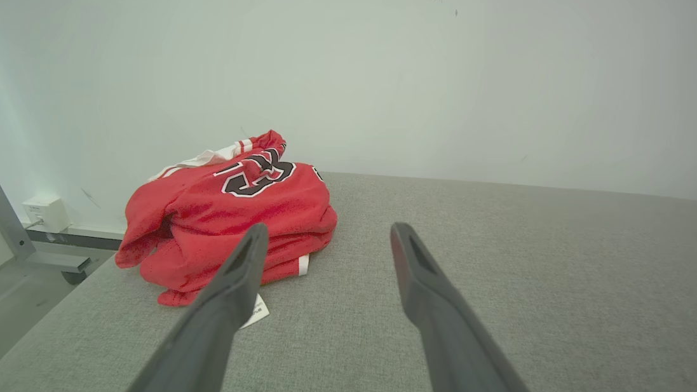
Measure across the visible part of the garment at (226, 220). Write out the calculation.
Real span ≈ 21.1 cm
Edge pixels: (115, 256), (327, 189)
Span in pixels = √((327 - 115)² + (256 - 189)²) = 222 px
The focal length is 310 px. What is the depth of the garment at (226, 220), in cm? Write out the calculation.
Distance from the camera = focal length · real span / span in pixels = 310 · 21.1 / 222 = 29.5 cm
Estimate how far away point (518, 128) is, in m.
0.584
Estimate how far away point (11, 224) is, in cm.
67.7
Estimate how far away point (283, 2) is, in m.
0.541
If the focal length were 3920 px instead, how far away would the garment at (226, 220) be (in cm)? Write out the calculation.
Distance from the camera = focal length · real span / span in pixels = 3920 · 21.1 / 222 = 372.6 cm
